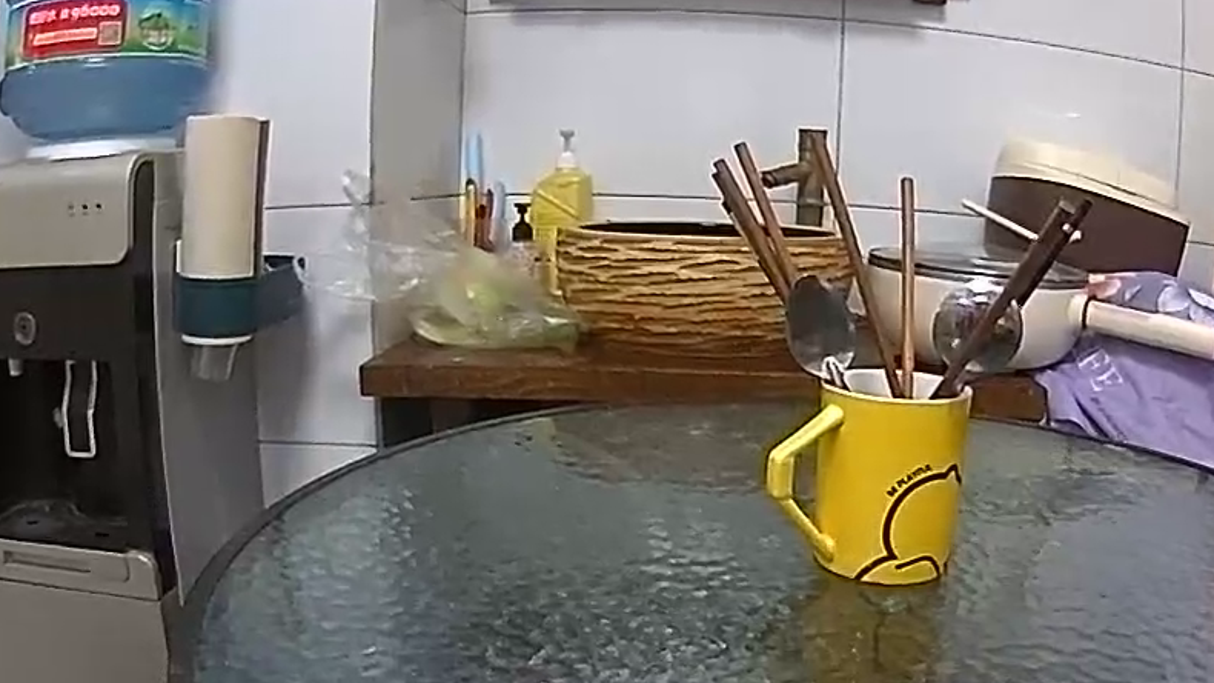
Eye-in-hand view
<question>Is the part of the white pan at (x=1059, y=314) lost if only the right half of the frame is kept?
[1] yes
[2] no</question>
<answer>2</answer>
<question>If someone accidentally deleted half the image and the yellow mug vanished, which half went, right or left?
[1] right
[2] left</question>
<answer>1</answer>
